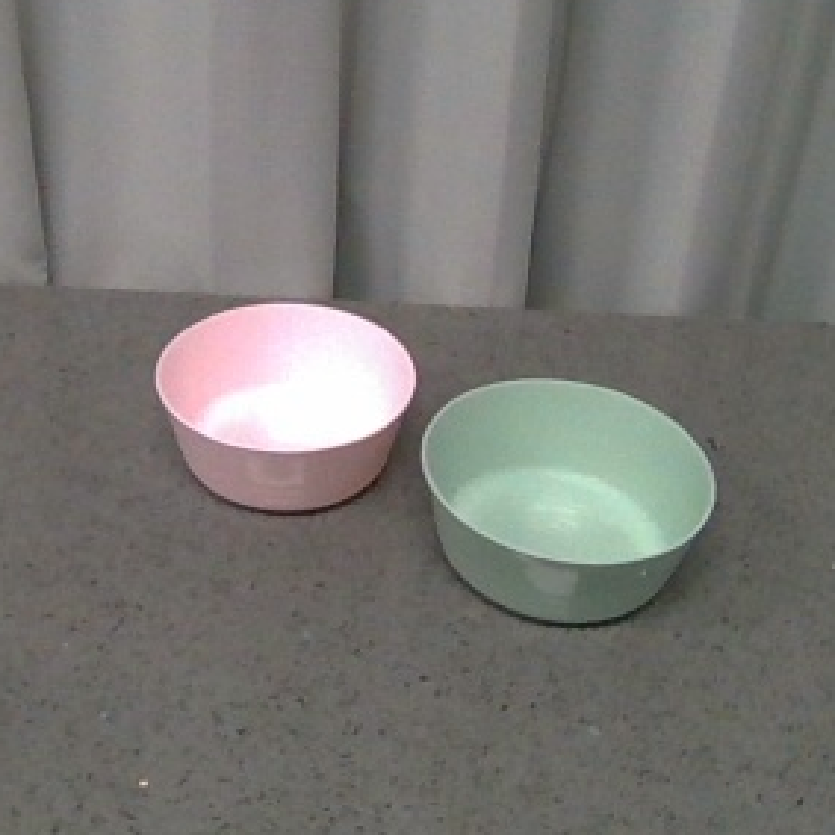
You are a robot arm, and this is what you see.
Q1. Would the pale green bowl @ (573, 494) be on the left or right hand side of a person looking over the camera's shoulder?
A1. right

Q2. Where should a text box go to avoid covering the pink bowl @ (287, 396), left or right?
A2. right

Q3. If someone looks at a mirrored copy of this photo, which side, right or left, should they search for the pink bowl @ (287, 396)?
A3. right

